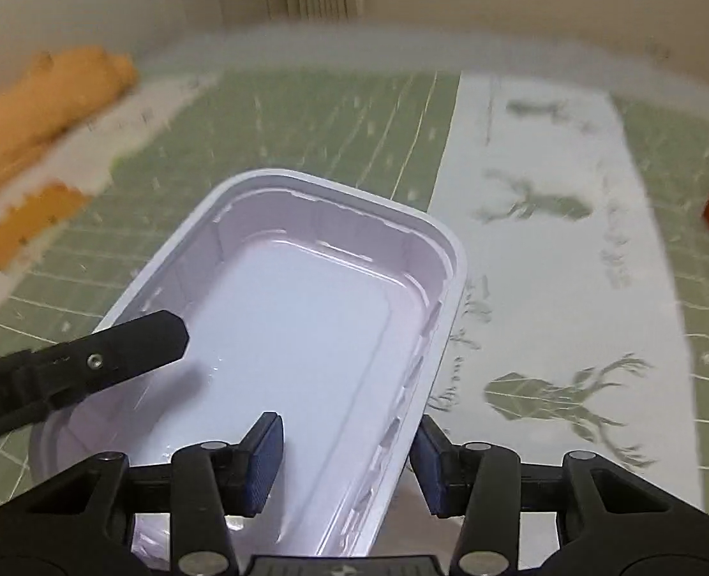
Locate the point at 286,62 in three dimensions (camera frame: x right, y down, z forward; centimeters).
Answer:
(-15.6, -53.5, 102.5)

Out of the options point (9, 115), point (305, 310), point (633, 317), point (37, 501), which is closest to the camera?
point (37, 501)

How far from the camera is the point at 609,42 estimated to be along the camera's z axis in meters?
1.632

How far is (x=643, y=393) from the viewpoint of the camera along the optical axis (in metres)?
0.369

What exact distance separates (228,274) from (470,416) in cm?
27.2

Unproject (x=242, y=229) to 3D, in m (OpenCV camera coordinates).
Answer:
(-0.045, -0.023, 0.186)

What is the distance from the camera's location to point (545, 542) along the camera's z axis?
0.902 ft

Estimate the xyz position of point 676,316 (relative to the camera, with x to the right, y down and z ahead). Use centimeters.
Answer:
(34.7, 2.6, 42.6)

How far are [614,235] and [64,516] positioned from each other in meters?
0.599

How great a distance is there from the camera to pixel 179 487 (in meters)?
0.073

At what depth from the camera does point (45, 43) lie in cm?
97.8

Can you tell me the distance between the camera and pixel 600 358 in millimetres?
402

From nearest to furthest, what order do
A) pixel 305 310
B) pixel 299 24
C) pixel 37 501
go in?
pixel 37 501
pixel 305 310
pixel 299 24

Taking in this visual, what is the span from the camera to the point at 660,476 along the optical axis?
312 mm

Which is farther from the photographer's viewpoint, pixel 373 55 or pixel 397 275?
pixel 373 55

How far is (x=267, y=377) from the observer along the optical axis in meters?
0.158

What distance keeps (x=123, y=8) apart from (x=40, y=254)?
1067 millimetres

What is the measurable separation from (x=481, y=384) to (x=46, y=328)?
490mm

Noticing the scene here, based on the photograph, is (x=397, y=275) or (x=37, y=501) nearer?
(x=37, y=501)

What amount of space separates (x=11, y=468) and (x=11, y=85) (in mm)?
1000

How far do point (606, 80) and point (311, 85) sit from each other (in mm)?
642

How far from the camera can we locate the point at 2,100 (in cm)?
81.8

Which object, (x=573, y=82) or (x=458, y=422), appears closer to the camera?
(x=458, y=422)
